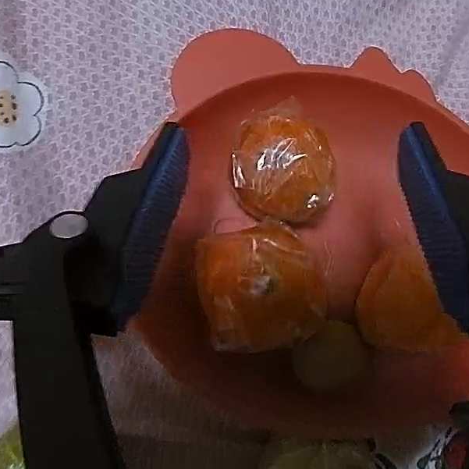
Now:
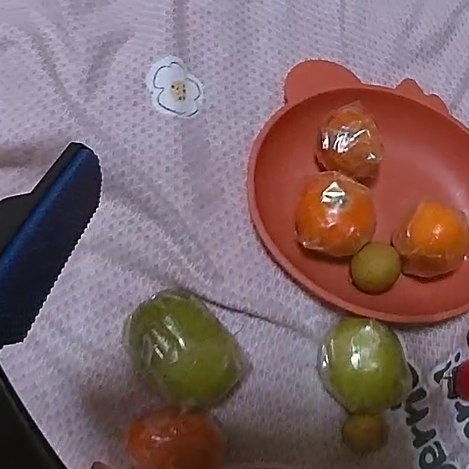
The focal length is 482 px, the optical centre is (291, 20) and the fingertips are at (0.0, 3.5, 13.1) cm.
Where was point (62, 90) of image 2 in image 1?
out of view
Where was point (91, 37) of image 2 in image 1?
out of view
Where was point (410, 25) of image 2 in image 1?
out of view
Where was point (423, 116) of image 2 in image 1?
[396, 108]
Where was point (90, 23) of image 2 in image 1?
out of view
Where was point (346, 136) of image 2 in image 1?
[271, 156]
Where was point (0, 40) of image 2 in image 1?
out of view
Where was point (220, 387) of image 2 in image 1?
out of view
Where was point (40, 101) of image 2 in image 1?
out of view
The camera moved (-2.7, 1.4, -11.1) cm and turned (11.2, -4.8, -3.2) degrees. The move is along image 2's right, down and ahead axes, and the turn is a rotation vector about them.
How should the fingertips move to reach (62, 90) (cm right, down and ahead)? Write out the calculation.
Match in image 1: out of view, so can't triangulate
Depth by eye ≈ 21.9 cm
Right of the camera ≈ -11.4 cm
Down from the camera ≈ 3.5 cm
Offset = (right, down, depth) − fingertips = (-11.4, 3.5, 21.9) − (0.0, 3.5, 13.1) = (-11.4, 0.0, 8.8) cm
Would the fingertips close on that exact spot? no
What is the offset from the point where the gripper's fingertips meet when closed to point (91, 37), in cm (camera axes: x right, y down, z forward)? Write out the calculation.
Match in image 1: out of view, so can't triangulate
Depth by eye ≈ 24.9 cm
Right of the camera ≈ -11.0 cm
Down from the camera ≈ 0.9 cm
Offset = (right, down, depth) − fingertips = (-11.0, 0.9, 24.9) − (0.0, 3.5, 13.1) = (-11.0, -2.6, 11.8) cm
Would the fingertips close on that exact spot? no
